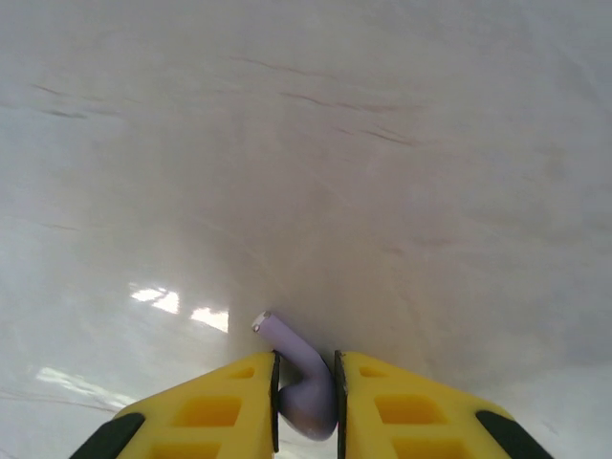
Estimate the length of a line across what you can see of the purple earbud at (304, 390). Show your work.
True size ≈ 3.0 cm
Edge pixels: (282, 322), (320, 440)
Size in pixels = sqrt((320 - 282)^2 + (440 - 322)^2) = 124 px
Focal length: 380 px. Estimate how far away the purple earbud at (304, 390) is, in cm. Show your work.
Distance from the camera = focal length * true size / size in pixels = 380 * 3.0 / 124 = 9.2 cm
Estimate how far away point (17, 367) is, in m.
0.10
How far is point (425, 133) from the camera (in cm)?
7.7
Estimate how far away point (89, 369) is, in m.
0.10
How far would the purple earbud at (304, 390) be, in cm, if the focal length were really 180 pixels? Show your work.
Distance from the camera = focal length * true size / size in pixels = 180 * 3.0 / 124 = 4.4 cm
